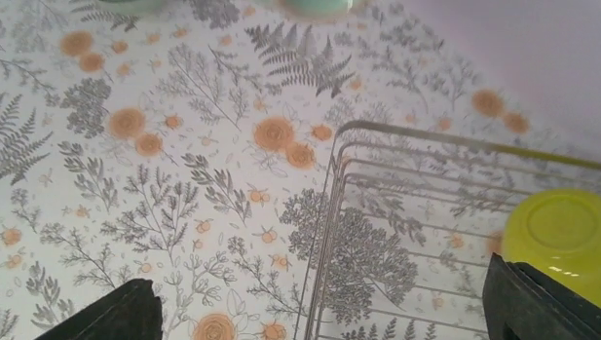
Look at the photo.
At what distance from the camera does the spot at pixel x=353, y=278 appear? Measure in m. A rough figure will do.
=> 0.42 m
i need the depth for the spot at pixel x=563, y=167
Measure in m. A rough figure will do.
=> 0.47 m
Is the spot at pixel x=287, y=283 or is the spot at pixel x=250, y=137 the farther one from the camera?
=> the spot at pixel x=250, y=137
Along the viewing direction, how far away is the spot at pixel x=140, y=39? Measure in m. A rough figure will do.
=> 0.54 m
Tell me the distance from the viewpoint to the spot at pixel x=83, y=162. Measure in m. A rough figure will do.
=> 0.47 m
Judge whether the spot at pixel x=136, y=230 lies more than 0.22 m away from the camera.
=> yes
